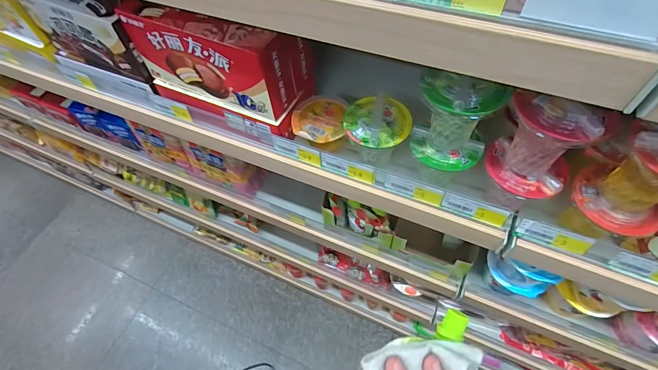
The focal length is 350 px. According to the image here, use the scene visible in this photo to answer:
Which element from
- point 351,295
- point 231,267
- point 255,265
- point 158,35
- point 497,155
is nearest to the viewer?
point 497,155

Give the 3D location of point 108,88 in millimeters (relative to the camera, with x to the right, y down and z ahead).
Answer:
(-402, -177, 640)

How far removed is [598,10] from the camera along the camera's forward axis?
8.78 inches

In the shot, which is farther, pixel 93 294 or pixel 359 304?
pixel 93 294

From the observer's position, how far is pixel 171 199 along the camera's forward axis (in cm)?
111.8

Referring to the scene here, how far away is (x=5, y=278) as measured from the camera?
4.633ft

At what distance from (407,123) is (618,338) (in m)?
0.536

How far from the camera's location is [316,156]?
50.8cm

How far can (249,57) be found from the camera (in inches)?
16.56

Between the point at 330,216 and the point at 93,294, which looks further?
the point at 93,294

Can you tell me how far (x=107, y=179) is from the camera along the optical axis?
124.1 centimetres

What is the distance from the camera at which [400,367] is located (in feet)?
0.759

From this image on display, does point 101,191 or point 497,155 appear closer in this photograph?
point 497,155

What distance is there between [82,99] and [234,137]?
456mm

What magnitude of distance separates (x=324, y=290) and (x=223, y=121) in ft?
2.671

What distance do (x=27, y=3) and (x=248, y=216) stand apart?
2.126 feet

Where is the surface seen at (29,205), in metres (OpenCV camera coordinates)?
(-1.392, 0.097, 1.631)

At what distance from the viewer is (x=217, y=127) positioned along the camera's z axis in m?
0.578

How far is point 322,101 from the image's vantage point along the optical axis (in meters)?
0.527

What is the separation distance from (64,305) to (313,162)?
1421mm

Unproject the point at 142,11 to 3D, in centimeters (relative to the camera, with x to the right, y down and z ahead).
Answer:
(-24.9, -23.2, 47.0)

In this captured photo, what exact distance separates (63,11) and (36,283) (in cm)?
134.7

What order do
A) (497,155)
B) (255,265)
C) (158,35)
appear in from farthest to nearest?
1. (255,265)
2. (158,35)
3. (497,155)
